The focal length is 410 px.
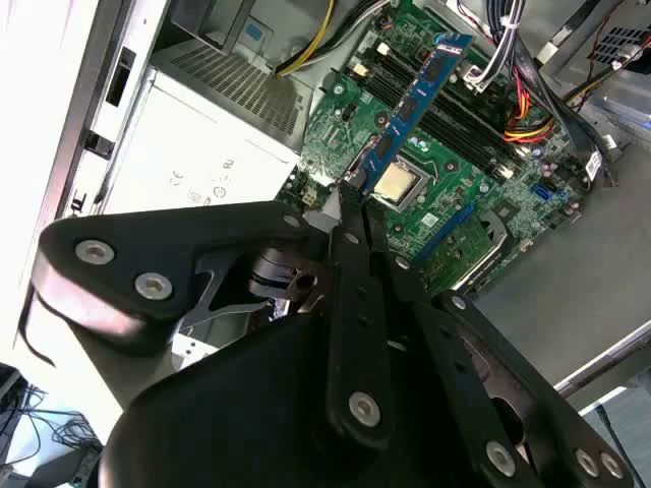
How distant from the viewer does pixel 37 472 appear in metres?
2.100

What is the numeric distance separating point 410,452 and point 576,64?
33.7 centimetres

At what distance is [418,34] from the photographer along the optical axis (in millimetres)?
296

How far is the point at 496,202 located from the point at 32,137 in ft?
1.131

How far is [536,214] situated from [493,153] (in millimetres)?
80

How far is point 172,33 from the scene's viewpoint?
0.655 feet

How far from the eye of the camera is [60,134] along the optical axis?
18.2cm

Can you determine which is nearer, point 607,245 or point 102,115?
point 102,115

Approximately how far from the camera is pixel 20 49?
6.40 inches

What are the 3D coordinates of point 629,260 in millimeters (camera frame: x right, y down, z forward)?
(229, 14, 300)

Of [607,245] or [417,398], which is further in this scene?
[607,245]

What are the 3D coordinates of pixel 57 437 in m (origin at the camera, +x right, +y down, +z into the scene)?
(-1.360, 1.001, 2.037)

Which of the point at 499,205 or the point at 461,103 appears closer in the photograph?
the point at 461,103

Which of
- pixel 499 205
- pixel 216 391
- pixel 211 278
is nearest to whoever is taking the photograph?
pixel 216 391

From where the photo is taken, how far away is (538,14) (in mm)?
295

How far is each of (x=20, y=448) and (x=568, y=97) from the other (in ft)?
9.142

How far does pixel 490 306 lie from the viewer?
15.93 inches

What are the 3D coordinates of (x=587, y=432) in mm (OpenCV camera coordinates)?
(58, 42, 87)

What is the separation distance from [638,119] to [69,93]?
0.303 meters

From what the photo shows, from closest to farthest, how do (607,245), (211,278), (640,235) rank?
(211,278) < (640,235) < (607,245)

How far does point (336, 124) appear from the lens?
33.5cm

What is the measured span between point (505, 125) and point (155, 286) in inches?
11.24

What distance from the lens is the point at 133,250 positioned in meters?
0.078
